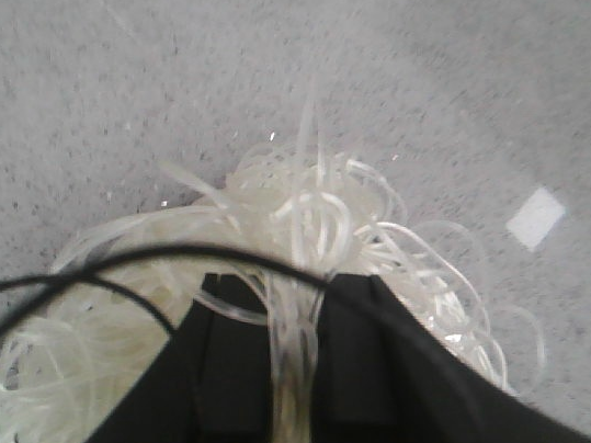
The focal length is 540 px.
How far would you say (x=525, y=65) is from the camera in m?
0.401

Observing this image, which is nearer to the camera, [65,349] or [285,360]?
[285,360]

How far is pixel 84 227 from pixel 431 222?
7.62 inches

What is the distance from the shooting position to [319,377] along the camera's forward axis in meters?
0.096

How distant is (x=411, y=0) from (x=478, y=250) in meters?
0.196

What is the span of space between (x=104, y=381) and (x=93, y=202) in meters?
0.135

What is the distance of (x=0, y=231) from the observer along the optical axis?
252 millimetres

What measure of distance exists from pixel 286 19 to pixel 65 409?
277 mm

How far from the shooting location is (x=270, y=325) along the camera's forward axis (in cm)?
9.7

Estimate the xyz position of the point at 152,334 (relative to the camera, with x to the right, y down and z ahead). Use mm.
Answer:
(-40, 32, 153)

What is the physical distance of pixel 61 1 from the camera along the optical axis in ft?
1.019

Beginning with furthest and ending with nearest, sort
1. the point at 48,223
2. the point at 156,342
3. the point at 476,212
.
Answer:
1. the point at 476,212
2. the point at 48,223
3. the point at 156,342

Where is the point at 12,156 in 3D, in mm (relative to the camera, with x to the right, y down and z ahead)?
(-141, -33, 267)

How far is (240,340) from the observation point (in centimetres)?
8.9

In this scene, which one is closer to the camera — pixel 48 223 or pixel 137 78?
pixel 48 223

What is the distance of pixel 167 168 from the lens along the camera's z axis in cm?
28.7

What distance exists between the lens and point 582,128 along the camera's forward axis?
0.391 meters

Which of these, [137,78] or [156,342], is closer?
[156,342]

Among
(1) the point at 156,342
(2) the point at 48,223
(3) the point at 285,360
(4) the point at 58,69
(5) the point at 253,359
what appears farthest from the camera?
(4) the point at 58,69

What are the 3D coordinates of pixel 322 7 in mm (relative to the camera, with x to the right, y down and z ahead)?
(19, -149, 367)

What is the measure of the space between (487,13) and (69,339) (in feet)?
1.252

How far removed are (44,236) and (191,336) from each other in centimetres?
19.6

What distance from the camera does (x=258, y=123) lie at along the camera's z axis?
12.39 inches
